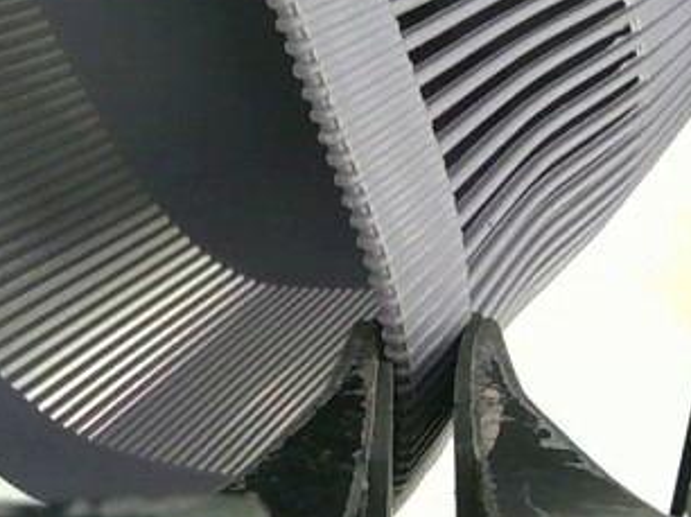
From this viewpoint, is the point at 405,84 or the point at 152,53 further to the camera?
the point at 152,53

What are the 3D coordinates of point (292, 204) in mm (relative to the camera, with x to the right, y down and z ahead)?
(-14, -15, 242)

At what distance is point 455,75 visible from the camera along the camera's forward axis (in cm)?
13.2

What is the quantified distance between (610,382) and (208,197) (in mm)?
321

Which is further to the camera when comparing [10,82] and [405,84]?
[10,82]

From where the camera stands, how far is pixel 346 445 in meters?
0.09

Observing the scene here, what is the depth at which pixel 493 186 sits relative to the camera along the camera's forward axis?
0.443 ft

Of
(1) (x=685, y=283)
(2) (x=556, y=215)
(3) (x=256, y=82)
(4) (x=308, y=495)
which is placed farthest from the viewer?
(1) (x=685, y=283)

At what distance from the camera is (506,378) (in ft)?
0.36

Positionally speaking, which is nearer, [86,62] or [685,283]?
[86,62]

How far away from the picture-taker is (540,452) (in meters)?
0.09

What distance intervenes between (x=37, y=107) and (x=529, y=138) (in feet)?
0.50

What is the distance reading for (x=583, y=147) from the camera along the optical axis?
155 millimetres

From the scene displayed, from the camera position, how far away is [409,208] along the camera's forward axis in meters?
0.12

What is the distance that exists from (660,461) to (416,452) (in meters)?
0.43

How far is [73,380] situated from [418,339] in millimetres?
146

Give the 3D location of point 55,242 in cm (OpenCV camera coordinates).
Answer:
(-7.7, -0.5, 24.5)

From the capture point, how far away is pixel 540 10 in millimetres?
143

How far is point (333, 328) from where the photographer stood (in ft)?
0.80

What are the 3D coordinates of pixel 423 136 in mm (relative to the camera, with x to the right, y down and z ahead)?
(11, -17, 123)

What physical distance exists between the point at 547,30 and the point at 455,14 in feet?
0.08

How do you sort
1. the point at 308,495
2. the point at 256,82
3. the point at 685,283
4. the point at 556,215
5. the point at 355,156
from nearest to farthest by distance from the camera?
the point at 308,495, the point at 355,156, the point at 556,215, the point at 256,82, the point at 685,283

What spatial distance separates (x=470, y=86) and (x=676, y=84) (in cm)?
7.2
